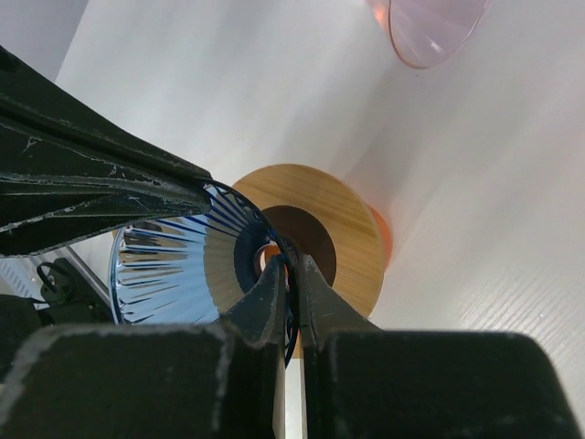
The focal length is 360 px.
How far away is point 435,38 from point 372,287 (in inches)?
9.61

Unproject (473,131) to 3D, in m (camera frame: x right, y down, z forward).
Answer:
(0.152, -0.078, 0.305)

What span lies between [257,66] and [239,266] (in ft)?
0.899

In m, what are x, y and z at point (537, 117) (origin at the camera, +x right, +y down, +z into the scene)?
(0.195, -0.085, 0.287)

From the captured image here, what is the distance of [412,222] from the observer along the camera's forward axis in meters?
0.325

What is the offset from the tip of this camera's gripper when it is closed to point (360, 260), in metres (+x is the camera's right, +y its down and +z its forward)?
(0.038, 0.005, 0.055)

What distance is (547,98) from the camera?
28.4 centimetres

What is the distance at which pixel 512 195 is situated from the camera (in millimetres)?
294

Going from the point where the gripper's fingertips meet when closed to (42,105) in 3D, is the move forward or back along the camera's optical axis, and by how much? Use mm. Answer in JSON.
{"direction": "back", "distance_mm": 43}

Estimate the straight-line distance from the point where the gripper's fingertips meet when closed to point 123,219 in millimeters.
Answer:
74

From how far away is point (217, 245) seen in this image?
0.183 m

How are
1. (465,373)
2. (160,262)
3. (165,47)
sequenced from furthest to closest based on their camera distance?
(165,47), (160,262), (465,373)

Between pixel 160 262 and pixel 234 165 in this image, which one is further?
pixel 234 165

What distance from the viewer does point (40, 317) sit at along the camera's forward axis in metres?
0.401

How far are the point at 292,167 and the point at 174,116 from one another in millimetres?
272

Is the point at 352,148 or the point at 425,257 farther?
the point at 352,148

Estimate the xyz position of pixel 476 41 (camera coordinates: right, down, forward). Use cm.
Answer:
(15.4, -15.5, 30.3)

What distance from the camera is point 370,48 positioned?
0.339 meters

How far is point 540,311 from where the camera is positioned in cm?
28.7

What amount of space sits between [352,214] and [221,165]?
0.238 meters

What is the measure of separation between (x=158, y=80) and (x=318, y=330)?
45.3 cm

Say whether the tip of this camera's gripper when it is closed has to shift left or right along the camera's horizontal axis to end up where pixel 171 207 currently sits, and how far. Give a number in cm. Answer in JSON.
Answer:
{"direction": "left", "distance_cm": 5.1}

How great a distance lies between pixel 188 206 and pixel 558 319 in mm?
298

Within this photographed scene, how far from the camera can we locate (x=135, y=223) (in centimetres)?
15.4

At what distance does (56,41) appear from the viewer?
514 mm

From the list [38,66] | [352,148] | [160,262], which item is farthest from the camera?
[38,66]

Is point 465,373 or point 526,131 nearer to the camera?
point 465,373
